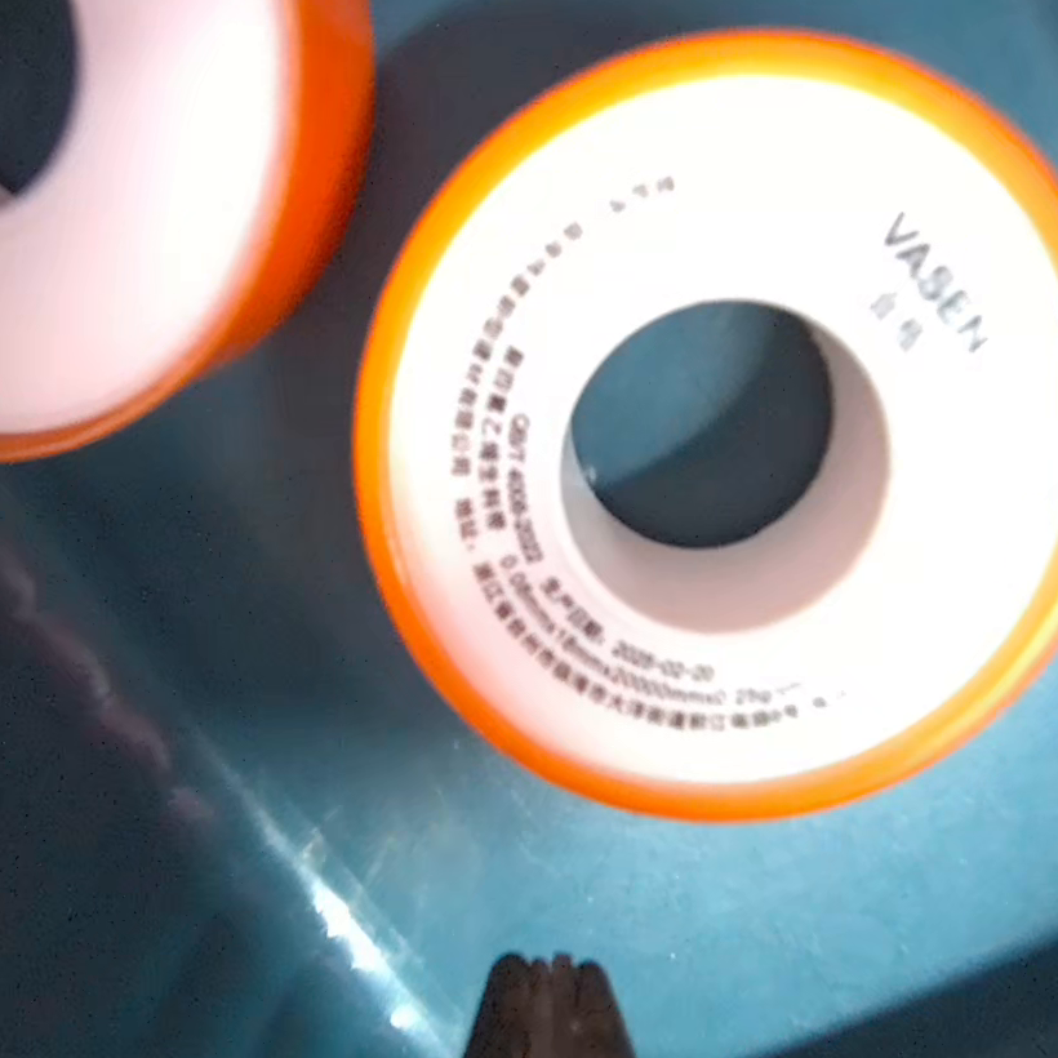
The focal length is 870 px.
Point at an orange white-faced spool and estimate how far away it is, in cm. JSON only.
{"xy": [718, 684], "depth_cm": 8.6}
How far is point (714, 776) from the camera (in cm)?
8.7
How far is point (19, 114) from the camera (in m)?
0.100
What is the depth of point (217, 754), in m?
0.126
